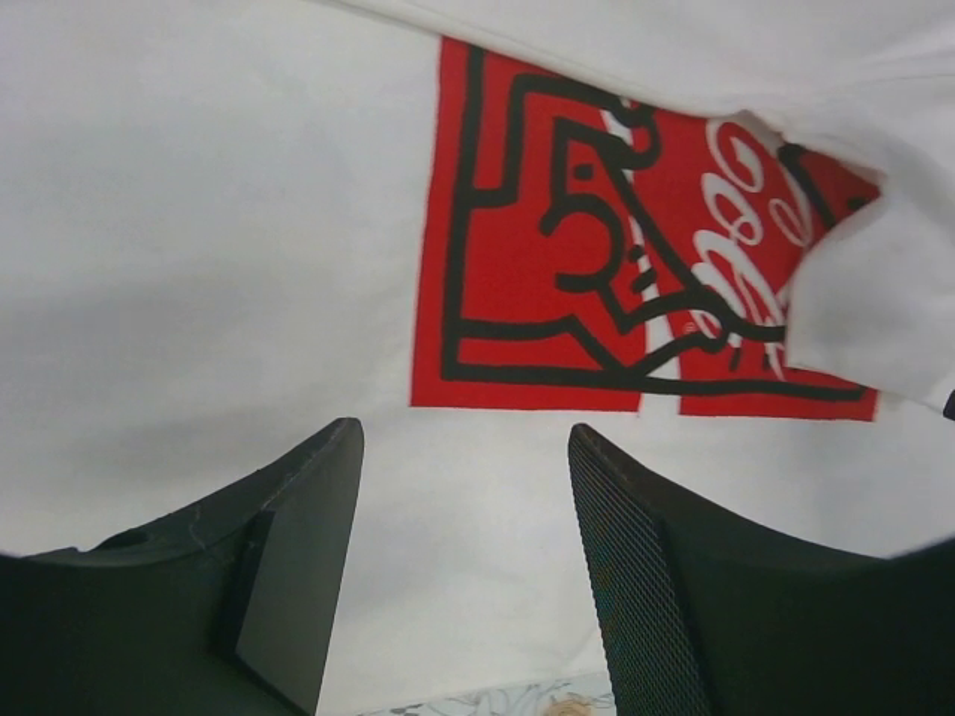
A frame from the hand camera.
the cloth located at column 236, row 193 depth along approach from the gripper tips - 8.2 cm
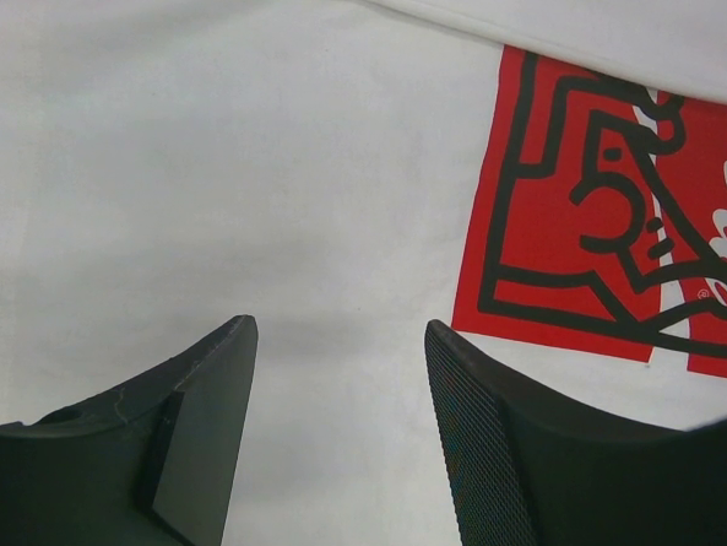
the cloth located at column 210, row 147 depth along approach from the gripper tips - 9.5 cm
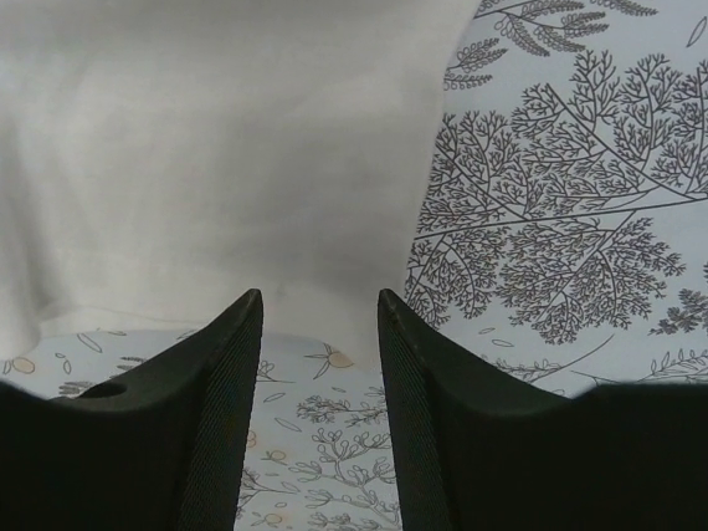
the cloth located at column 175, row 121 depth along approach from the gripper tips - 3.9 cm
